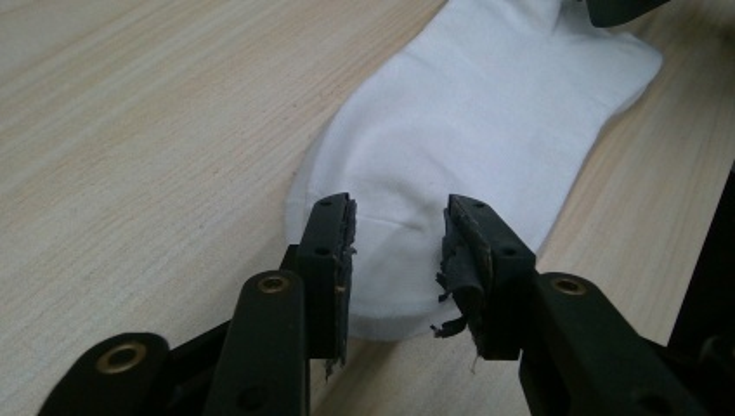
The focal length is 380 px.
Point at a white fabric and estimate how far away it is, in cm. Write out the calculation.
Location: (474, 120)
Endpoints: (356, 94), (550, 224)
Span in the image = √((550 − 356)² + (224 − 94)²) = 234 px
Actual span ≈ 8.7 cm
Depth = focal length × actual span / span in the image = 380 × 8.7 / 234 = 14.1 cm
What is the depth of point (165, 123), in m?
0.128
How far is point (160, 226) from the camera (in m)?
0.114
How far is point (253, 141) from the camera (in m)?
0.131
